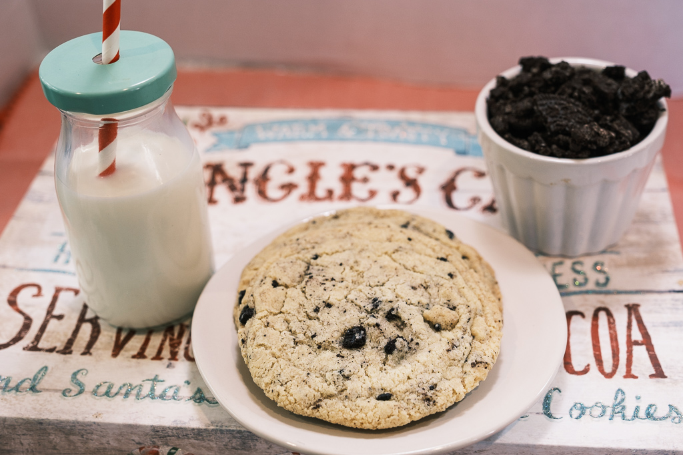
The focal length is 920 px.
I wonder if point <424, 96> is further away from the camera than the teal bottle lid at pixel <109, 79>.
yep
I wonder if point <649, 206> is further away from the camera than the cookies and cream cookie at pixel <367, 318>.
yep
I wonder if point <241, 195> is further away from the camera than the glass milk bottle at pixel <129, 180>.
yep
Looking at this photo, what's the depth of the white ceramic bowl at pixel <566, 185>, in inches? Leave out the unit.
17.2
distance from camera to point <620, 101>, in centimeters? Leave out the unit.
44.4
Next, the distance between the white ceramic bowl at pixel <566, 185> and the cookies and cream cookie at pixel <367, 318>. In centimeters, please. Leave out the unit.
12.4
